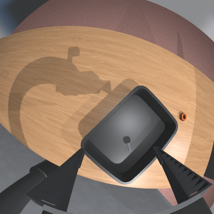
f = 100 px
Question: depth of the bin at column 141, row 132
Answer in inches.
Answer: The camera is 10.7 in from the bin at column 141, row 132.

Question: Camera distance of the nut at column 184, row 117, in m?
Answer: Around 0.278 m.

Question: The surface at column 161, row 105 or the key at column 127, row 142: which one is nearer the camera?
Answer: Going with the surface at column 161, row 105.

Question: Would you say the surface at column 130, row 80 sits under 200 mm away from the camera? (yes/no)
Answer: no

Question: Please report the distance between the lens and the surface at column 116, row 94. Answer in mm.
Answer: It's roughly 293 mm from the lens.

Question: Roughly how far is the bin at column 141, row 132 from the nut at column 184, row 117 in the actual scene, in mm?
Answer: The distance is about 180 mm.

